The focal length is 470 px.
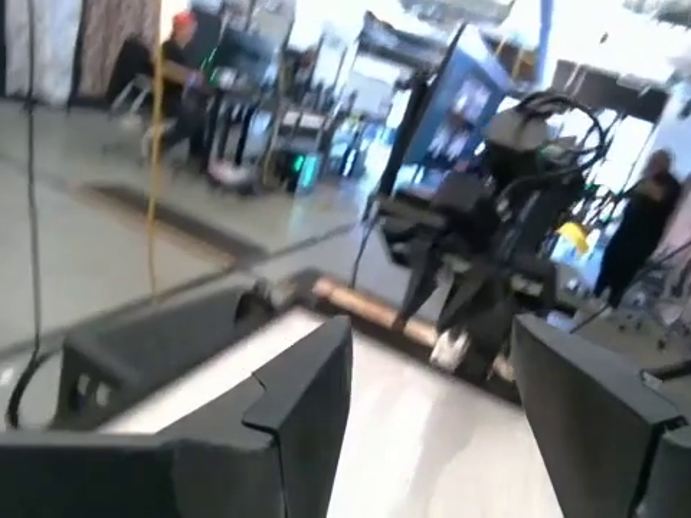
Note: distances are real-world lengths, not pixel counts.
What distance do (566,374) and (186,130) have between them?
485.7 cm

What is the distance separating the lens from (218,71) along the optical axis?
4.399 metres

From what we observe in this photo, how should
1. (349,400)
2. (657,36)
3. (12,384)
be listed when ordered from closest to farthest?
1. (349,400)
2. (12,384)
3. (657,36)

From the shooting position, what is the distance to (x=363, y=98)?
520.6 centimetres

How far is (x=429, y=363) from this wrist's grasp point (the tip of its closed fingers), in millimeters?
791

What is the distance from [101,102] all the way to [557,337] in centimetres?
627.9

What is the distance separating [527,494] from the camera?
60.5cm

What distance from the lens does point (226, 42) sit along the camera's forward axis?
432.3 centimetres

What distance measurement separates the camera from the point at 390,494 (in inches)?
21.52

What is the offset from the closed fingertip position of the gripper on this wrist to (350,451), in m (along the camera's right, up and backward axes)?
(-0.013, -0.228, -0.493)

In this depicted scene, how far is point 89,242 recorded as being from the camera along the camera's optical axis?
287.8 cm

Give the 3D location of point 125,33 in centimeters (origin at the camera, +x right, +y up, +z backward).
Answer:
(-238.0, 246.3, -533.6)

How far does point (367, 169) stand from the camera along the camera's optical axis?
555.4cm

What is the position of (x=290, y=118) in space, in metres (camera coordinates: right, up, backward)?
(-0.558, 1.452, -4.919)

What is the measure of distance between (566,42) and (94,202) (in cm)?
489.3

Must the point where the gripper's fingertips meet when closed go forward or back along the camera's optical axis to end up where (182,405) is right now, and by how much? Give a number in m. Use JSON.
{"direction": "forward", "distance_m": 0.491}

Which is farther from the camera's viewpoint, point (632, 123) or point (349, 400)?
point (632, 123)

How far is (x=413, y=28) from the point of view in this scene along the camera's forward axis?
5.254 m

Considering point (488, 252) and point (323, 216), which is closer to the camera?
point (488, 252)

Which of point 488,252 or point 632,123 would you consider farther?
point 632,123

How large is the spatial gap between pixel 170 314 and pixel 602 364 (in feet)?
4.395

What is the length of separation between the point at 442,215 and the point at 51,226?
3.088 m

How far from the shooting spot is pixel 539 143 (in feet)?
1.303

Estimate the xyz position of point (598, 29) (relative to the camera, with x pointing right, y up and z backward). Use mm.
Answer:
(2653, 2413, -4652)

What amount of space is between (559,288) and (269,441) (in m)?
0.397

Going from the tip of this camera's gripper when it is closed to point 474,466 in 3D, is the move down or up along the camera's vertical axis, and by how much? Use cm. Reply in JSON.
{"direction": "down", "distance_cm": 27.0}

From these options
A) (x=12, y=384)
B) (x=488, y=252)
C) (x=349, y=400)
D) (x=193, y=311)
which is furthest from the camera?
(x=12, y=384)
